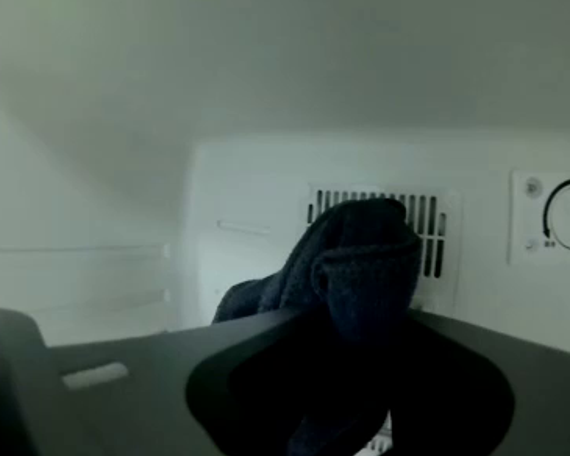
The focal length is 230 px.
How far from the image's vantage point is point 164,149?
196mm

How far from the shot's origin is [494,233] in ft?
0.304

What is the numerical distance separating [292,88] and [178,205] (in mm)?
163

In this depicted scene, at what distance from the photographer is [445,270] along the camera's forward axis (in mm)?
109

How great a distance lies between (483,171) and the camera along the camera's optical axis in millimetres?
93

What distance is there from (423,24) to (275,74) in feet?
0.205

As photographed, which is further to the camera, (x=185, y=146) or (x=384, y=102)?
(x=185, y=146)

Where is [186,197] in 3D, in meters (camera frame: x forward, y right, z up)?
(0.220, -0.091, 0.026)

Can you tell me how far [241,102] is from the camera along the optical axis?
0.395 ft

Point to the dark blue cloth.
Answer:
(355, 256)

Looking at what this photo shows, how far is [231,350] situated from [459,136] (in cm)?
14.0

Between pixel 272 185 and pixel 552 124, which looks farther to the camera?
pixel 272 185

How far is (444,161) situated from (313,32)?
0.096 metres

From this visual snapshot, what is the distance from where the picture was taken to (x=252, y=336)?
7.9 centimetres

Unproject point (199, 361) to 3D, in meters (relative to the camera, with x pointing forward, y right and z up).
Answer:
(0.063, -0.025, -0.036)

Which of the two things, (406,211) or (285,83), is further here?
(406,211)

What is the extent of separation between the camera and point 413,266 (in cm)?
7.6

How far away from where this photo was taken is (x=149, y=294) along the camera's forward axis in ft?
0.682
